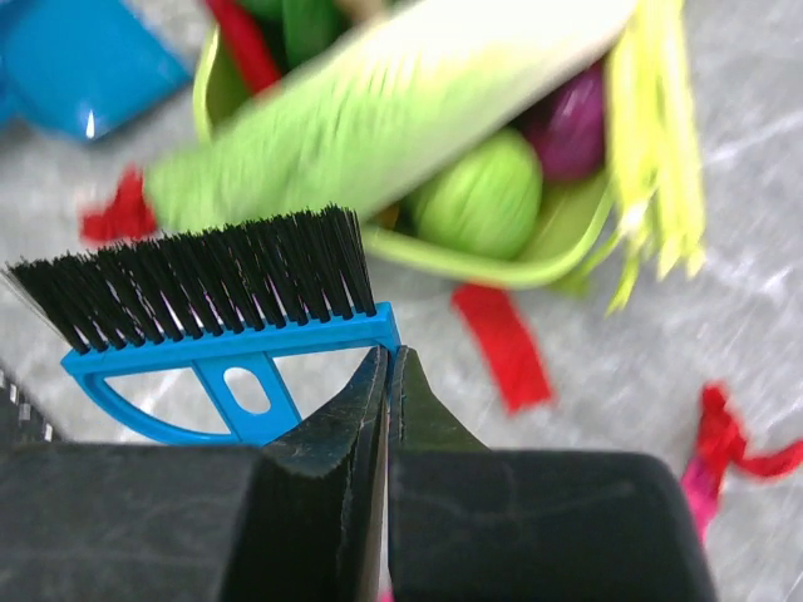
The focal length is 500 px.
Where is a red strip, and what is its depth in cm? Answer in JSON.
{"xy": [506, 341], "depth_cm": 39.3}
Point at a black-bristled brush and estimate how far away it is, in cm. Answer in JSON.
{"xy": [244, 295], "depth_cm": 13.9}
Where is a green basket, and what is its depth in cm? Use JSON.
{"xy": [572, 216], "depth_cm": 34.9}
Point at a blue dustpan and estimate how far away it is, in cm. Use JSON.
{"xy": [84, 68], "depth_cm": 37.0}
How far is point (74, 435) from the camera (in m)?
0.363
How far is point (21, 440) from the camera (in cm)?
35.7
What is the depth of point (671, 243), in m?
0.288
